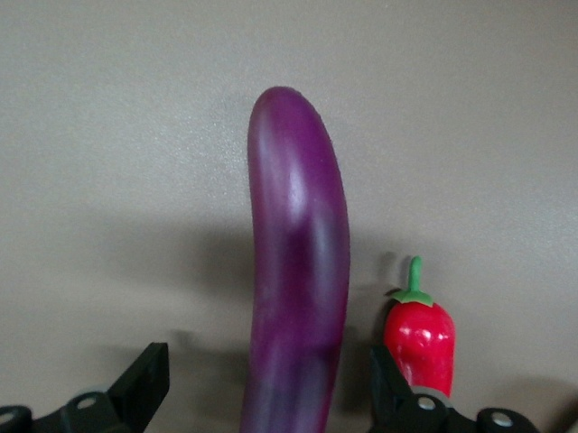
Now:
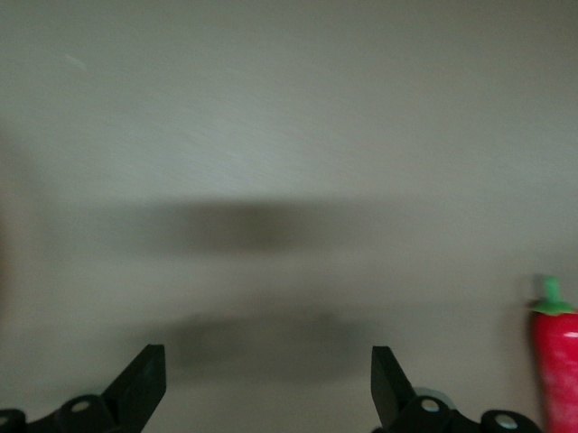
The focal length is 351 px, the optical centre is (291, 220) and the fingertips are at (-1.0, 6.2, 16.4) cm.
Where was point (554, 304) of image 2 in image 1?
[412, 292]
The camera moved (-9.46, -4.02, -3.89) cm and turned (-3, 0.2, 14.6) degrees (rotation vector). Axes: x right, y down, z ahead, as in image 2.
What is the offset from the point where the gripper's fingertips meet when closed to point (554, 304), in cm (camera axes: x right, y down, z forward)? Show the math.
Match in image 1: (412, 292)
Lens distortion: small
With the camera's turn undone = (412, 292) rotated by (3, -0.2, -14.6) degrees = (422, 241)
Shift in x = 422 - 554 = -132 px
Pixels from centre = 422 - 291 = 131 px
Depth = (focal length * move right - pixels from centre * move ahead) / shift = (351 * (-9.46) - 131 * (-3.89)) / (-132) = (-3320.46 - (-509.59)) / (-132) = -2810.87 / (-132) = 21.3 cm
Right of the camera ~ 16.1 cm
Down from the camera ~ 5.2 cm
From the fingertips = (right, down, depth) - fingertips = (16.1, 5.2, 21.3) - (-1.0, 6.2, 16.4) = (17.1, -1.0, 4.9) cm
Between the fingers? no
